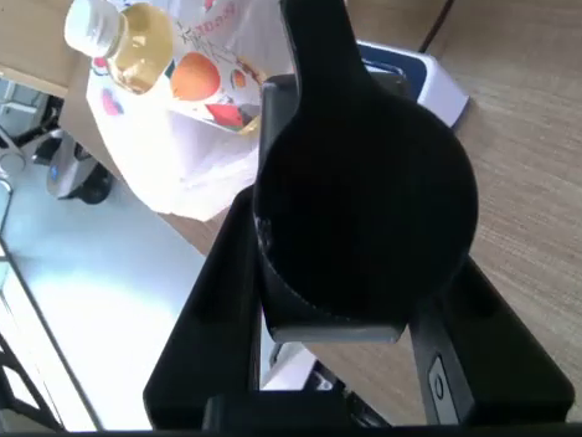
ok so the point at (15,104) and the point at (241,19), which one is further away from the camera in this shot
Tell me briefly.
The point at (15,104) is the more distant one.
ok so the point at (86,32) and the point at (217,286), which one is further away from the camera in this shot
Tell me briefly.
The point at (86,32) is the more distant one.
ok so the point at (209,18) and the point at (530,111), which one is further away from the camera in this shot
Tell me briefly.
The point at (209,18) is the more distant one.
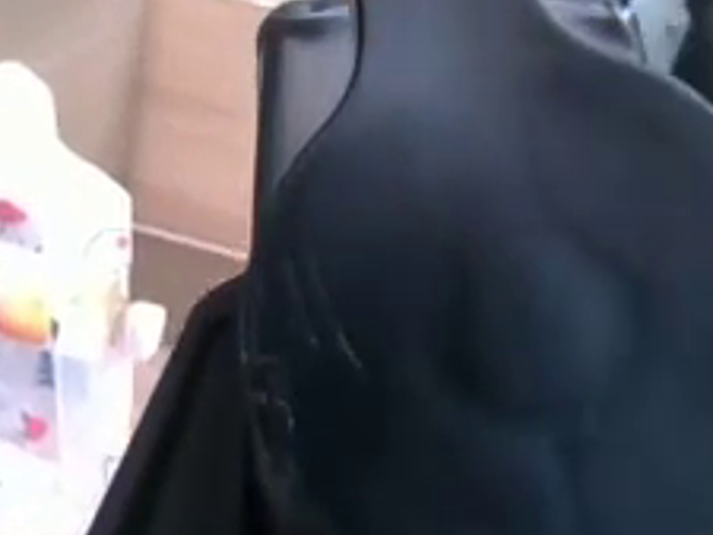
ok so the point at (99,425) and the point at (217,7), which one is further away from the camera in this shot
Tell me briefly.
The point at (217,7) is the more distant one.
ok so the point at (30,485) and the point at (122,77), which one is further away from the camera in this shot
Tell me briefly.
The point at (122,77) is the more distant one.
